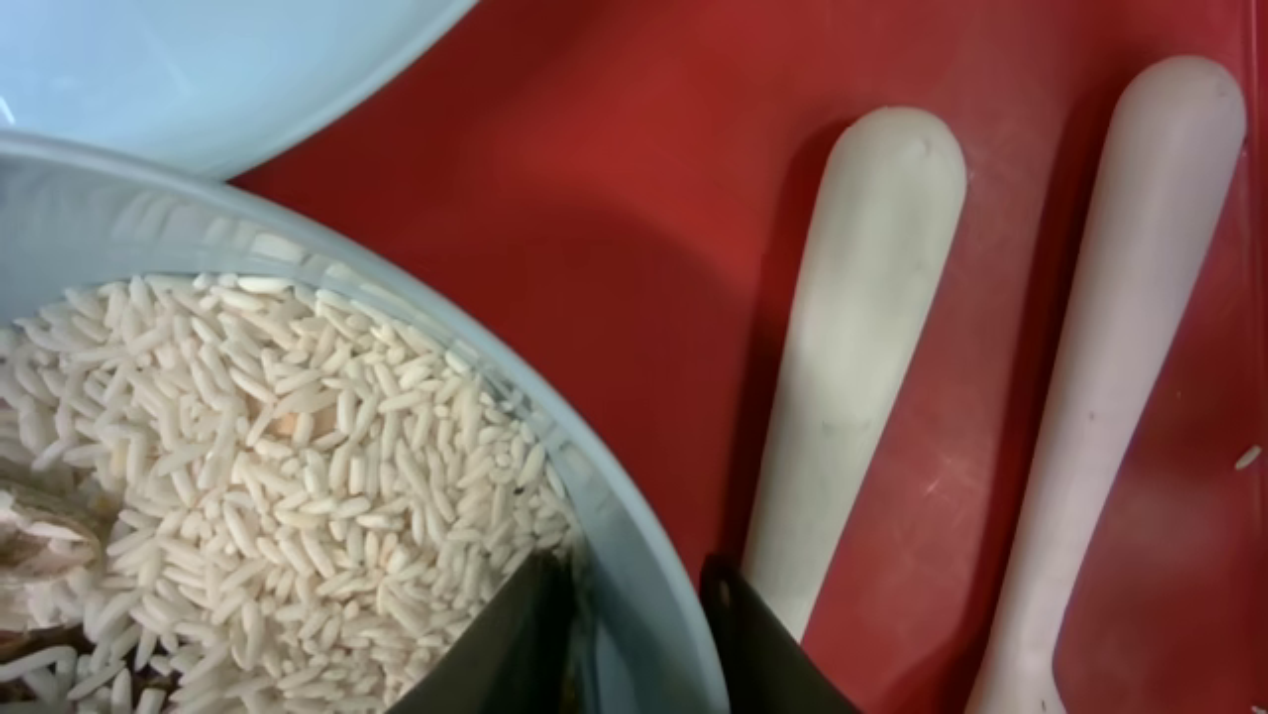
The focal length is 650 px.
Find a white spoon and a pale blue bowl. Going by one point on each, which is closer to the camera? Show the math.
White spoon: at (858, 357), depth: about 9.9 cm
Pale blue bowl: at (654, 594), depth: about 7.3 cm
Compare the depths: 7.3 < 9.9
Closer to the camera: pale blue bowl
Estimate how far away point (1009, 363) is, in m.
0.108
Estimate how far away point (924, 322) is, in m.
0.100
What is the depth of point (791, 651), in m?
0.064
